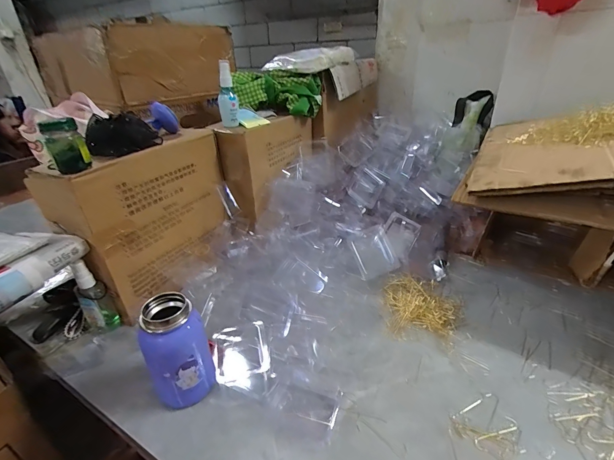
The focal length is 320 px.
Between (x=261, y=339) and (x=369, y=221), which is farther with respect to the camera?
(x=369, y=221)

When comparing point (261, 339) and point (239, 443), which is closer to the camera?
point (239, 443)

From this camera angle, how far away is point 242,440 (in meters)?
0.382

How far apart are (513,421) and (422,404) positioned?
10.4 centimetres

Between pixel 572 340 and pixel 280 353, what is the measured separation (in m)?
0.450

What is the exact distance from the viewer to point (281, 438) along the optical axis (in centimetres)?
38.4

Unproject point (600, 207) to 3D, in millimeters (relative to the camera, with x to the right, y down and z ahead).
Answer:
(409, -31, 450)

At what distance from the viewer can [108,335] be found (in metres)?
0.532

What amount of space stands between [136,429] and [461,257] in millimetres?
653

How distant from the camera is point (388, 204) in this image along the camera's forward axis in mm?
755

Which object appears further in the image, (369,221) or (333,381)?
(369,221)

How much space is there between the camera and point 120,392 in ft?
1.470

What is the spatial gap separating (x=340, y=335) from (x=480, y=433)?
0.213 m

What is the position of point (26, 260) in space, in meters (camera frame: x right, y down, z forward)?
(-0.375, 0.041, 0.432)

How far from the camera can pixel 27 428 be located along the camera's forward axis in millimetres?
505

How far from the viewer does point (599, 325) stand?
52.5 cm

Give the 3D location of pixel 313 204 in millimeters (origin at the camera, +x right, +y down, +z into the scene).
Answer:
(14, -55, 697)

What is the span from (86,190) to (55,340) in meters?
0.279

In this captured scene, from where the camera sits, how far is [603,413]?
0.395 metres

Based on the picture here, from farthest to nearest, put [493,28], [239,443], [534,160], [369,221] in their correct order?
[493,28] → [369,221] → [534,160] → [239,443]

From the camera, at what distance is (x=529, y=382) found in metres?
0.437

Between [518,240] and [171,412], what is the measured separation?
681 millimetres

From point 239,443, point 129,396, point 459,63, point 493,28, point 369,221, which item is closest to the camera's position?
point 239,443
